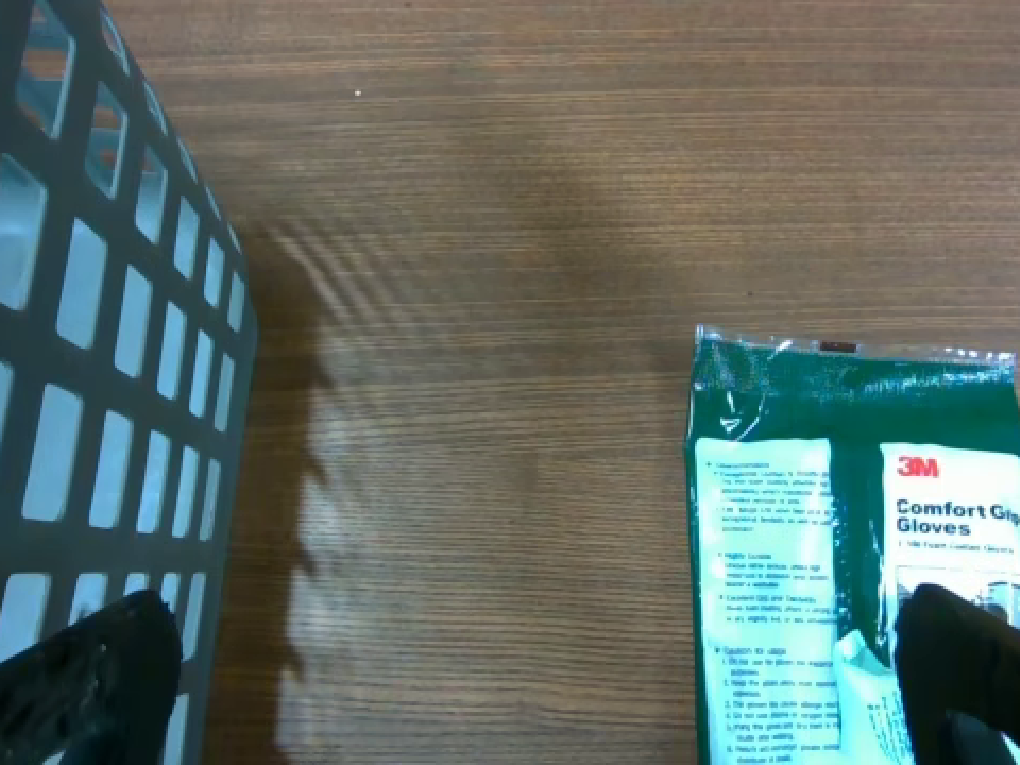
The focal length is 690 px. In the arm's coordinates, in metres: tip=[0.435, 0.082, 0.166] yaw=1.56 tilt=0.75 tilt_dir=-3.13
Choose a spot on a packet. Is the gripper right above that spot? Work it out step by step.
Packet: pixel (857, 447)
Where the gripper would land: (544, 604)
Offset right in the picture ≈ 0.122 m
Offset up in the picture ≈ 0.060 m
Picture right, in the arm's axes = (cos(yaw), sin(yaw)) = (cos(1.56), sin(1.56)) = (0.011, 1.000)
Picture up, in the arm's axes = (-sin(yaw), cos(yaw)) = (-1.000, 0.011)
Move = offset right × picture right + offset up × picture up = 0.122 × (0.011, 1.000) + 0.060 × (-1.000, 0.011) = (-0.059, 0.123) m
Goal = tip + move = (0.435, 0.082) + (-0.059, 0.123) = (0.376, 0.205) m
Distance to move = √((-0.059)² + 0.123²) = 0.136 m
Lined up (within 0.02 m)? 0.136 ≥ 0.02, so no
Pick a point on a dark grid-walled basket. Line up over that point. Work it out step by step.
Dark grid-walled basket: pixel (58, 330)
Where the gripper would land: (544, 604)
Offset right in the picture ≈ -0.101 m
Offset up in the picture ≈ 0.056 m
Picture right, in the arm's axes = (cos(yaw), sin(yaw)) = (cos(1.56), sin(1.56)) = (0.011, 1.000)
Picture up, in the arm's axes = (-sin(yaw), cos(yaw)) = (-1.000, 0.011)
Move = offset right × picture right + offset up × picture up = -0.101 × (0.011, 1.000) + 0.056 × (-1.000, 0.011) = (-0.057, -0.100) m
Goal = tip + move = (0.435, 0.082) + (-0.057, -0.100) = (0.378, -0.018) m
Distance to move = √((-0.057)² + (-0.100)²) = 0.115 m
Lined up before the move (within 0.02 m)? 0.115 ≥ 0.02, so no
